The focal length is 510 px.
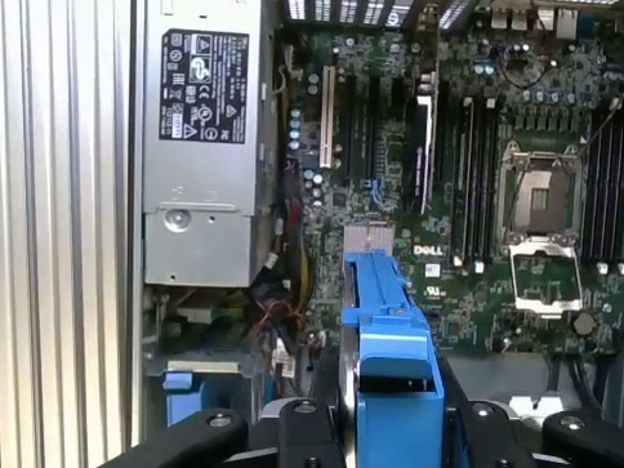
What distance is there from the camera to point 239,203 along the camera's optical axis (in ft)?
1.009

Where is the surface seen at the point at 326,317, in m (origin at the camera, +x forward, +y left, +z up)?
(0.464, -0.014, -0.076)

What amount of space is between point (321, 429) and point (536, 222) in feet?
1.327

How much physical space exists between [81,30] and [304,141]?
0.739 feet

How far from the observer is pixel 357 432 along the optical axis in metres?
0.125

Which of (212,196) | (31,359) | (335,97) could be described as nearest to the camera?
(212,196)

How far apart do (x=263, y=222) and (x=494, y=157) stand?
0.735ft

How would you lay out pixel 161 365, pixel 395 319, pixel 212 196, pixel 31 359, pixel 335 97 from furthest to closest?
pixel 31 359, pixel 335 97, pixel 161 365, pixel 212 196, pixel 395 319

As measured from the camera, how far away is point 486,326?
0.465 m

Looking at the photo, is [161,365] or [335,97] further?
[335,97]

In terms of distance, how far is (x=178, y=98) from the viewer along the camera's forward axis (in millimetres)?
302

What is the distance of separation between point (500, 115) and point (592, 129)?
0.288ft

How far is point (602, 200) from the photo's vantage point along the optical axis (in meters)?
0.451

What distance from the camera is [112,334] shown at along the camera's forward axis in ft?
1.606

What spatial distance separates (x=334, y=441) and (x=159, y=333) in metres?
0.259

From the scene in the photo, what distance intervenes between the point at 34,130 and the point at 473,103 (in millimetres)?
394

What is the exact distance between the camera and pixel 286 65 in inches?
16.55

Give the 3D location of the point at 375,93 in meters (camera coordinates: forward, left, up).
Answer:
(0.443, -0.056, 0.123)

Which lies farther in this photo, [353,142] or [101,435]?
[101,435]

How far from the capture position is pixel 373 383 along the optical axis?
0.413 ft

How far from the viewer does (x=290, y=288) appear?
0.397 metres

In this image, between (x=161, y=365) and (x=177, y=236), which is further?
(x=161, y=365)

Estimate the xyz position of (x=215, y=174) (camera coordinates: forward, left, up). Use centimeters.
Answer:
(30.6, 5.7, 3.5)
